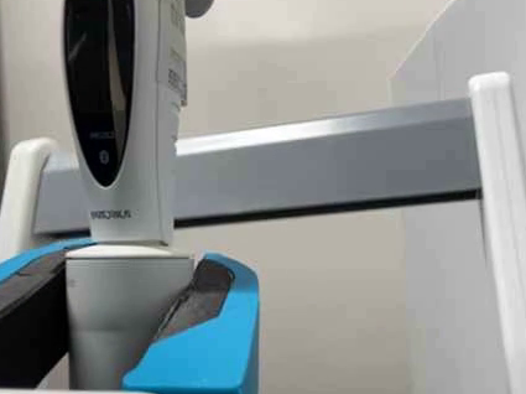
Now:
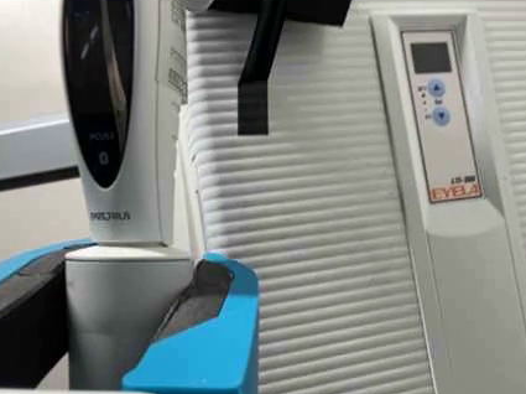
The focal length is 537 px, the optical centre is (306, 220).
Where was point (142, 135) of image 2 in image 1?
moved
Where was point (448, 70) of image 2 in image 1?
out of view
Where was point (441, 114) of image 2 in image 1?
out of view
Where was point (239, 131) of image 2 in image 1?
out of view
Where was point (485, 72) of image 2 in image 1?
out of view
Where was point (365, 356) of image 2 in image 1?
out of view
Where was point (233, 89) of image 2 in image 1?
out of view
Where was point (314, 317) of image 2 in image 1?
out of view
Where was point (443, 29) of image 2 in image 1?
out of view
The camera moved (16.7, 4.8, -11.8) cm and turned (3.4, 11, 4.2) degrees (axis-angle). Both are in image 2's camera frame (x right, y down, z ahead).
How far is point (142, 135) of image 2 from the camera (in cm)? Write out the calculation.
Match in image 1: it moved, so can't triangulate
Estimated depth ≈ 11.5 cm
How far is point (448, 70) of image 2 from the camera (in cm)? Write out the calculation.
Match in image 1: out of view, so can't triangulate
Estimated depth ≈ 37.5 cm
